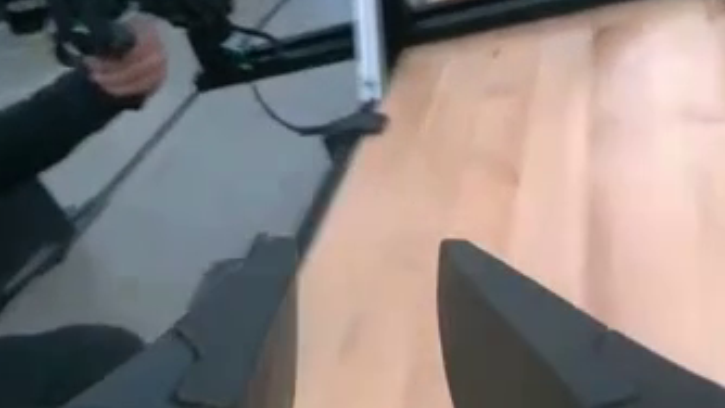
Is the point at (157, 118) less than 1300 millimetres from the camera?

No.

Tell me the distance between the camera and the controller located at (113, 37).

It's roughly 659 millimetres from the lens.

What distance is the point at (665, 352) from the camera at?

Its depth is about 363 millimetres.

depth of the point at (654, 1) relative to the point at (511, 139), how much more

Around 103 millimetres, I think.

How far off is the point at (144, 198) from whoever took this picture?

It's about 2564 millimetres away.

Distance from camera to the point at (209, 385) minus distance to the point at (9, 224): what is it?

Roughly -2294 millimetres.

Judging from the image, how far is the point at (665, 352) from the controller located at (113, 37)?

About 542 millimetres apart.

